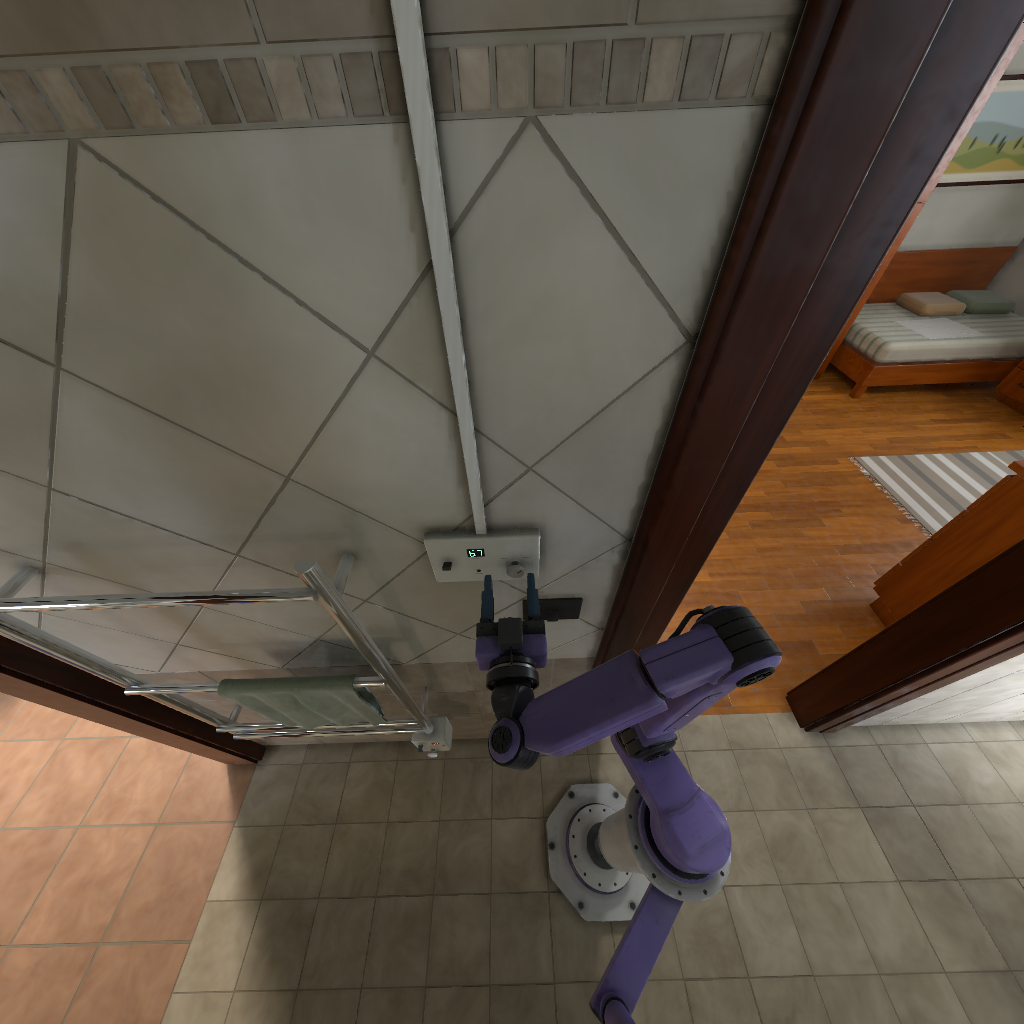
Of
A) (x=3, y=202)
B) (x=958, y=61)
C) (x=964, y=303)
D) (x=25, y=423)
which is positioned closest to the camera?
(x=958, y=61)

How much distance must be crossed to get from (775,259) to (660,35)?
0.170 meters

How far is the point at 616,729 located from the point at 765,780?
1.593 m

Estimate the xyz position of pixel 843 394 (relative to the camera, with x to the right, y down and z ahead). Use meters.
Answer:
(2.889, -1.024, 3.278)

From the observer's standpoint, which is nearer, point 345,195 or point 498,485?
point 345,195

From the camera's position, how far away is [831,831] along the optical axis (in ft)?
4.425

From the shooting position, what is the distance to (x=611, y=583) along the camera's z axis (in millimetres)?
713

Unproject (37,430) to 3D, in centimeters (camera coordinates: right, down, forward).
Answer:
(-55.5, -9.5, 44.0)

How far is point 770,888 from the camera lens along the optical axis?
1.257 m

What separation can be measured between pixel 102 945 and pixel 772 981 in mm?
2110

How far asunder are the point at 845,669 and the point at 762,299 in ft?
5.195

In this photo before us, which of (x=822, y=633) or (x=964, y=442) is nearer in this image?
(x=822, y=633)

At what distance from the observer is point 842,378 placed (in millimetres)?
3460

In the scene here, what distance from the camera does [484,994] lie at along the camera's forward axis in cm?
112.7

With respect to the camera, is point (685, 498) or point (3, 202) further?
point (685, 498)

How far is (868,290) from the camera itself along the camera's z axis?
9.561ft

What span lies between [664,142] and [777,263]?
132mm

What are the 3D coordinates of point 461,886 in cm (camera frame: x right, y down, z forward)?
(-17.2, 127.9, 128.5)

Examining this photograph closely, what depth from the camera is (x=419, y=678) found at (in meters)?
1.056

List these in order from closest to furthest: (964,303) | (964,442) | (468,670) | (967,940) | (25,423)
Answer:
(25,423)
(468,670)
(967,940)
(964,442)
(964,303)

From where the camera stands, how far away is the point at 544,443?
47.0 cm

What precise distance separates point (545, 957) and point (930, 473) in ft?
11.476

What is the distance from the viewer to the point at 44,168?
0.908ft
